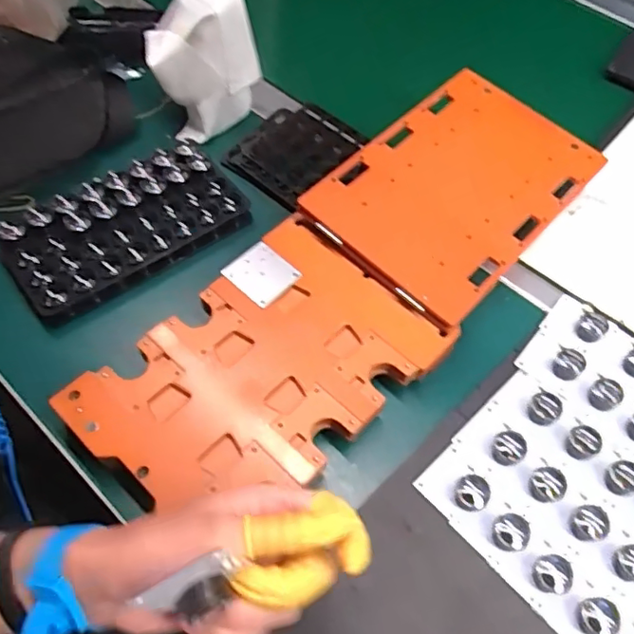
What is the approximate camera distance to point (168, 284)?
48.5 cm

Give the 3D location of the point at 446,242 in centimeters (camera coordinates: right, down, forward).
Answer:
(10.3, -5.9, 45.2)

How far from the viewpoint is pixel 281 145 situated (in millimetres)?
546

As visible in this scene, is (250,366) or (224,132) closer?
(250,366)

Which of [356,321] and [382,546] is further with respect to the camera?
[356,321]

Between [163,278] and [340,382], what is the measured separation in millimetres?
184

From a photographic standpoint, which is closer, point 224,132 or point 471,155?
point 471,155

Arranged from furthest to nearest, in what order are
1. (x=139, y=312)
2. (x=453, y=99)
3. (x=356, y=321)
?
(x=453, y=99)
(x=139, y=312)
(x=356, y=321)

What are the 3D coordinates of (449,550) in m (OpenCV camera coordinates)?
(0.088, 0.155, 0.377)

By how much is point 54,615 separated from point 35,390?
0.195 meters

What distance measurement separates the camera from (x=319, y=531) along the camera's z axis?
0.271 metres

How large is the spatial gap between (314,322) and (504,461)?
17.0cm

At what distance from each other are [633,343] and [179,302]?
0.372m

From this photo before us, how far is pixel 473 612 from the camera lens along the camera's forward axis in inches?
14.26

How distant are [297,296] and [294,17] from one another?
73.9cm

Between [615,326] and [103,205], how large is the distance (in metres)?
0.430

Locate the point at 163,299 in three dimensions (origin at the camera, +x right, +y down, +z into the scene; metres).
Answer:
(-0.130, -0.015, 0.484)

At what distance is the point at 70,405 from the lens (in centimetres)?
38.7

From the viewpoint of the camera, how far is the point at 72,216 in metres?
0.468

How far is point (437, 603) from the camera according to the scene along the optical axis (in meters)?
0.367

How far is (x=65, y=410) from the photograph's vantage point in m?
0.386

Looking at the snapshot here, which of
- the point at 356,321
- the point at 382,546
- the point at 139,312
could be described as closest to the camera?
the point at 382,546

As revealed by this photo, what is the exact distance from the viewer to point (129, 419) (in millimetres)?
386
